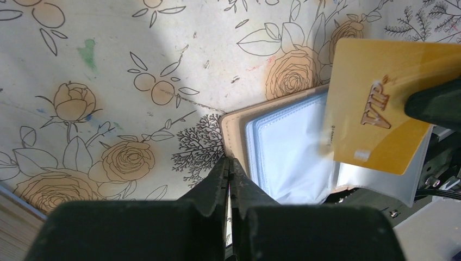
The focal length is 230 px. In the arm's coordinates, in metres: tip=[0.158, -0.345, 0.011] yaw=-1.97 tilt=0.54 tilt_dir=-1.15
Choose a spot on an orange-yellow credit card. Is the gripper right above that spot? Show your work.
Orange-yellow credit card: at (385, 70)
Spot straight below the gripper: (226, 160)
Gap right in the image ~ 0.072 m
Gap up in the image ~ 0.060 m
Image right, in the arm's axes = (cos(yaw), sin(yaw)) = (cos(-1.97), sin(-1.97)) = (-0.389, -0.921)
Image up, in the arm's axes = (-sin(yaw), cos(yaw)) = (0.921, -0.389)
Move = gap right * image right + gap up * image up = 0.072 * (-0.389, -0.921) + 0.060 * (0.921, -0.389) = (0.027, -0.090) m
Goal = tip + move = (0.158, -0.345) + (0.027, -0.090) = (0.185, -0.435) m
Distance to move = sqrt(0.027**2 + (-0.090)**2) = 0.094 m
Lined up (within 0.02 m)? 0.094 >= 0.02, so no
